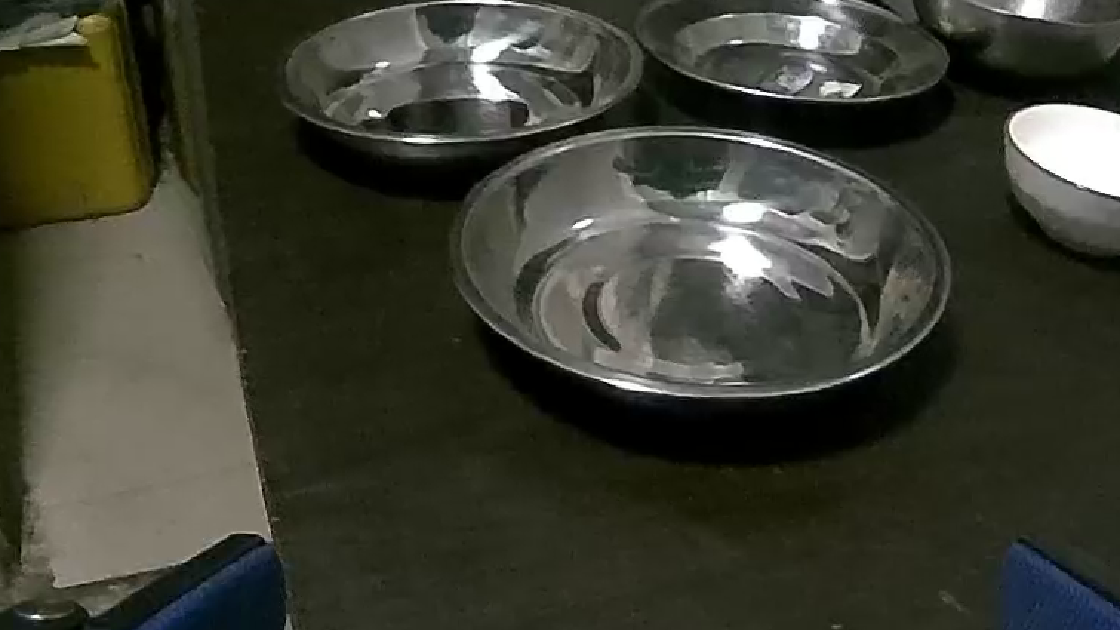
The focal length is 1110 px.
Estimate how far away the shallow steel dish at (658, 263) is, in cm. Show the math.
Real span ≈ 16.4 cm
Opposite edges: (453, 248), (948, 284)
Apparent span = sqrt((948 - 453)^2 + (284 - 248)^2) = 496 px
Depth = focal length * real span / apparent span = 1110 * 16.4 / 496 = 36.7 cm
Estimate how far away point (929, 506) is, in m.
0.315
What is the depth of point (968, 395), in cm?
36.1
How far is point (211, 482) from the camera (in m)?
1.308
